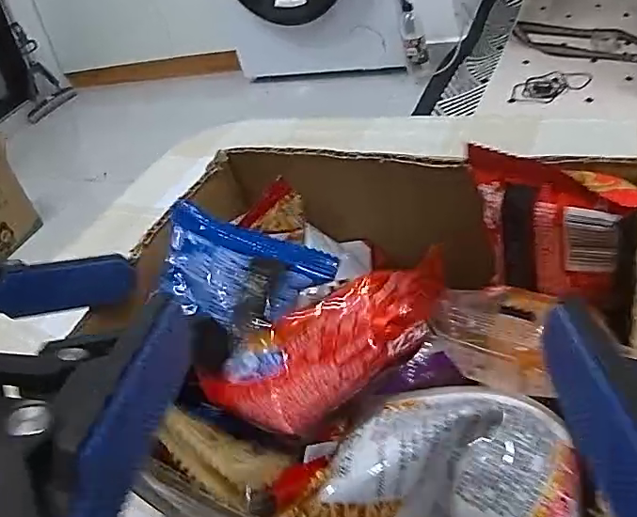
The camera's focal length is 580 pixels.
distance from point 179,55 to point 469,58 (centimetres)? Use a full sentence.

From point 179,55 to point 469,58 it is 123.8 cm.

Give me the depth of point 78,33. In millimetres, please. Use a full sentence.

The distance between the lens and point 78,33 is 2450 mm.

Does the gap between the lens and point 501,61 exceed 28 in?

Yes.

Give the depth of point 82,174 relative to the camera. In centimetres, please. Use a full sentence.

The distance from the camera to point 82,174 is 191.9 cm.

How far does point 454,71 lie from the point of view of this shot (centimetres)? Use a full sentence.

Point 454,71 appears at a camera distance of 169.3 cm.

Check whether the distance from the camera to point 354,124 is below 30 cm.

No.

